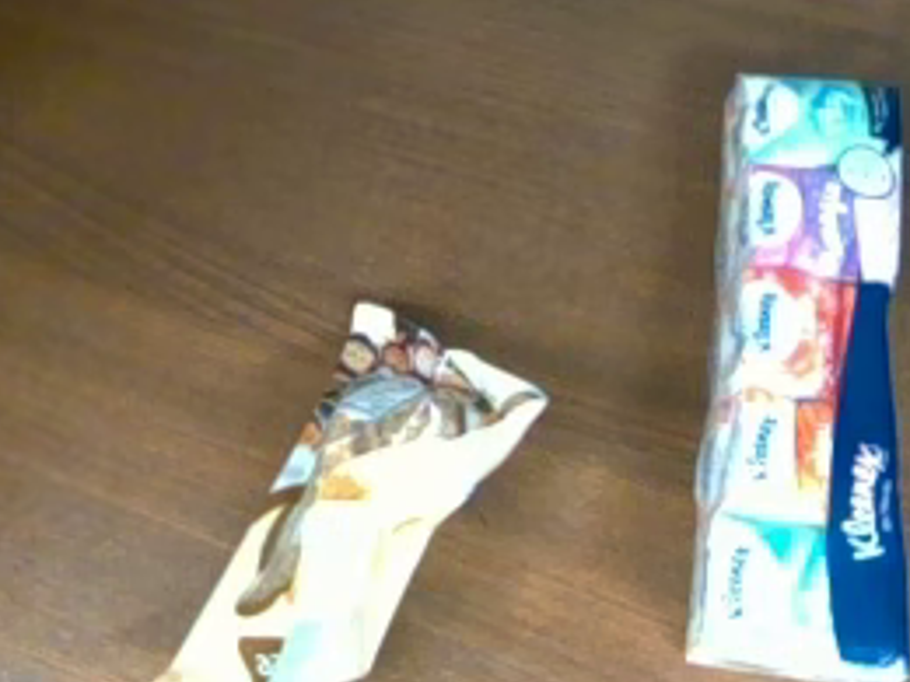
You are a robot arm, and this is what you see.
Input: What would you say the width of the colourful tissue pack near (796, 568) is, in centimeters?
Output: 6.9
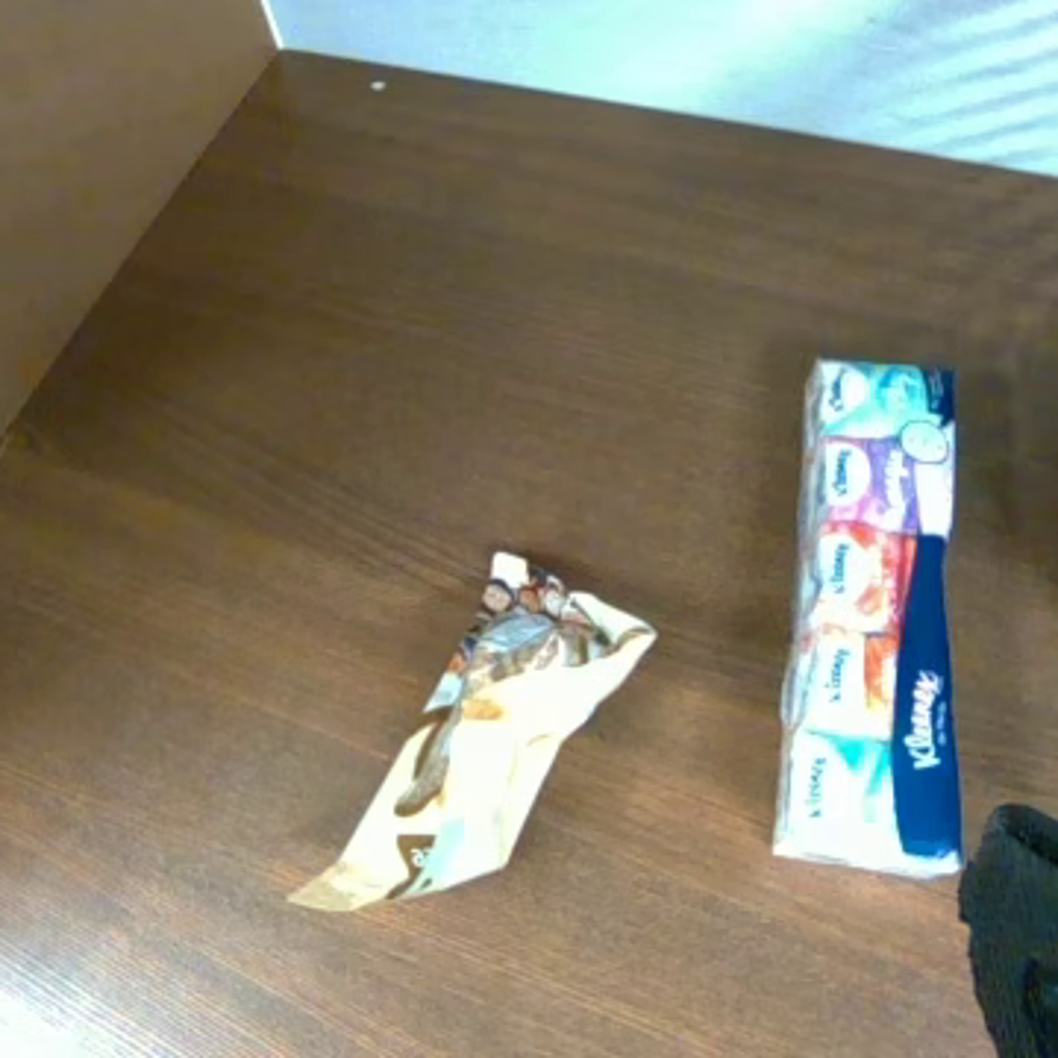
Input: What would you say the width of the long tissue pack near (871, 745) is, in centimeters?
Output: 6.7
